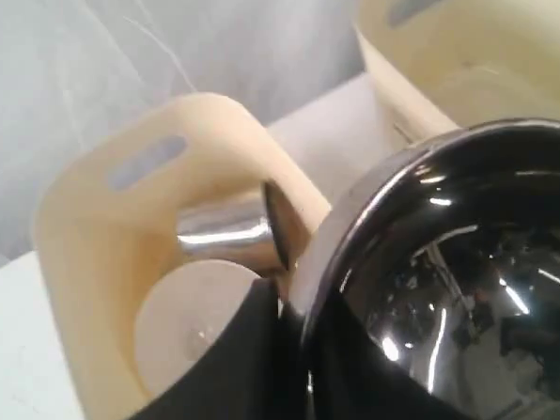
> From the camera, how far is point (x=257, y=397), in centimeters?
7.0 cm
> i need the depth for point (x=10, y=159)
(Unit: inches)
19.9 in
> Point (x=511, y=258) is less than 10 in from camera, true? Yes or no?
yes
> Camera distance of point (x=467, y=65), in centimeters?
49.1 cm
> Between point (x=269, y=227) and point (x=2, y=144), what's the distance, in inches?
12.5 in
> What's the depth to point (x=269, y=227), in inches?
14.4 in
